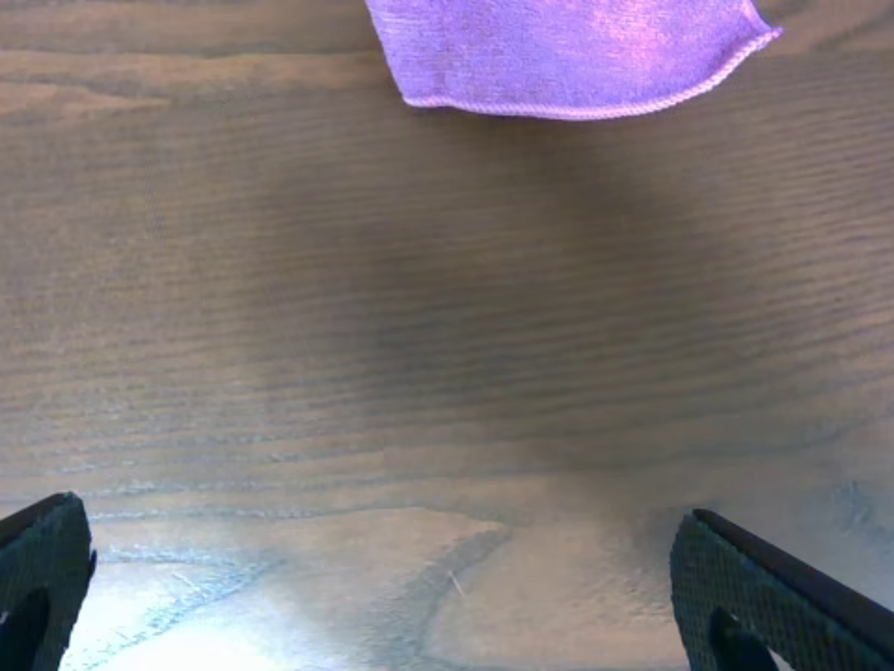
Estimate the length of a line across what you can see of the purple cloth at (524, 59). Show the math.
Real size ≈ 14.0 cm
Opposite edges: (388, 59), (742, 59)
Apparent size = 742 − 388 = 354 px
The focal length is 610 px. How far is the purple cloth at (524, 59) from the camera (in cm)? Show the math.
Distance from the camera = focal length × real size ÷ apparent size = 610 × 14.0 ÷ 354 = 24.1 cm
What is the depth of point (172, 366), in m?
0.220
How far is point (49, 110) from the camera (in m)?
0.240
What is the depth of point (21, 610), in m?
0.081
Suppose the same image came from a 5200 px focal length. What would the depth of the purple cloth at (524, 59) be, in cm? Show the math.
Distance from the camera = focal length × real size ÷ apparent size = 5200 × 14.0 ÷ 354 = 205.6 cm
